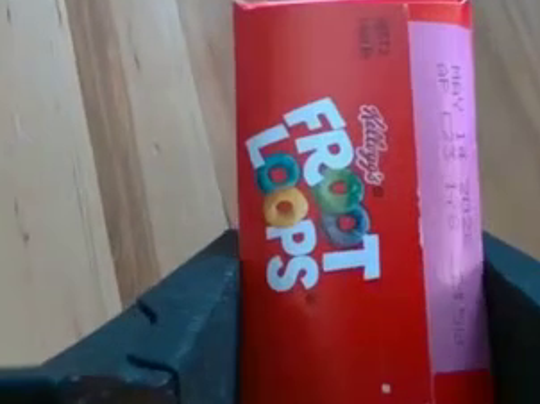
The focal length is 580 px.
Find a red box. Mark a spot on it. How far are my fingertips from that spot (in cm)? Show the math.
Where the fingertips would meet: pixel (360, 253), depth ≈ 10.9 cm
Red box: pixel (362, 356), depth ≈ 8.4 cm
Ahead = object depth - fingertip depth = 8.4 - 10.9 = -2.5 cm
Right of the fingertips ≈ -0.2 cm
Down from the fingertips ≈ 1.1 cm
Straight-line distance = sqrt(ahead^2 + right^2 + down^2) = sqrt((-2.5)^2 + (-0.2)^2 + 1.1^2) = 2.7 cm
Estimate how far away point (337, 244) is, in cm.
8.7
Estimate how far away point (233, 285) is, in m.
0.082
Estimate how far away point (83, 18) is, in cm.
23.2
